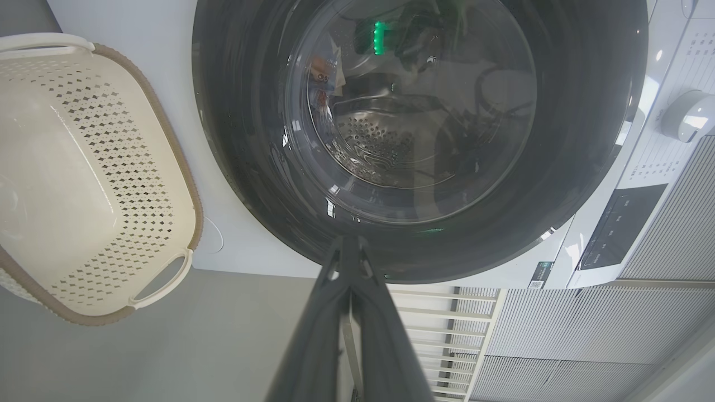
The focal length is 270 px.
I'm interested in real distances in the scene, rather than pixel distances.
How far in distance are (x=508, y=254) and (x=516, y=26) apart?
0.263 m

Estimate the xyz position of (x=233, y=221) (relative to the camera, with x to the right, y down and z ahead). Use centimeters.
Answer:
(-21.0, 4.5, 46.0)

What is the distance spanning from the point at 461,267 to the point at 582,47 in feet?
0.912

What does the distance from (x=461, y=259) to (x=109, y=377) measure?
0.562 m

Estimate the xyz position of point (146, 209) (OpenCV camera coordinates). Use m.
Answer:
(-0.334, 0.023, 0.422)

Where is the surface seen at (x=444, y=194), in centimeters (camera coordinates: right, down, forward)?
(11.7, -0.1, 36.8)

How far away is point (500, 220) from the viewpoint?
34.3 centimetres

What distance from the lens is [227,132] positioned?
0.325m

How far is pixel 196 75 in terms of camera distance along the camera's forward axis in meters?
0.298

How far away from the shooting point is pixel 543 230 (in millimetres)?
327

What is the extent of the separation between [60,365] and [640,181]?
0.778 meters

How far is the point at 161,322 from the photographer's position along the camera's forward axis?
0.494 meters

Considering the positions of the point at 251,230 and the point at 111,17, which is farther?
the point at 251,230

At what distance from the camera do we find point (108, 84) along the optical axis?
12.61 inches

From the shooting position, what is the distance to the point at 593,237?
36.6 centimetres

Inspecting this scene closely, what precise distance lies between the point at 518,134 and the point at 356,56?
206mm

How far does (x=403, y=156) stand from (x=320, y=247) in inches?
6.79

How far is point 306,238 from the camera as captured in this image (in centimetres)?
38.9

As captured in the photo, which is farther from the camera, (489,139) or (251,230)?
(251,230)

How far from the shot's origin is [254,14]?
0.848 ft

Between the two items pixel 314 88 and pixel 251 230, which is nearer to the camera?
pixel 314 88
